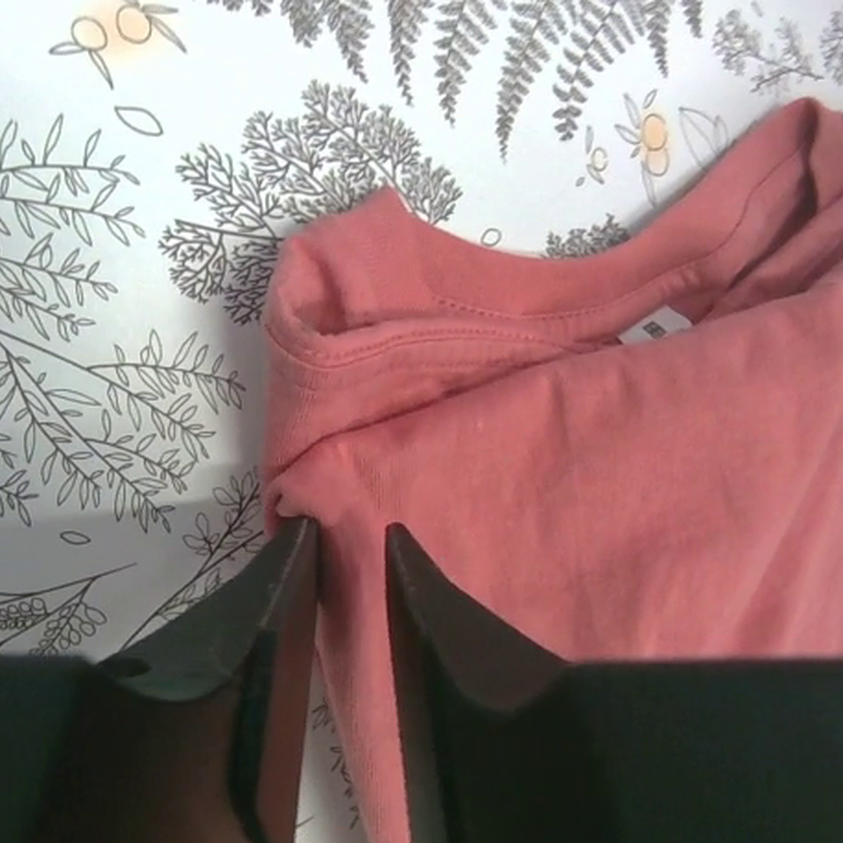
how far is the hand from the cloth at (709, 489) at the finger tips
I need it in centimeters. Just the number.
9.6
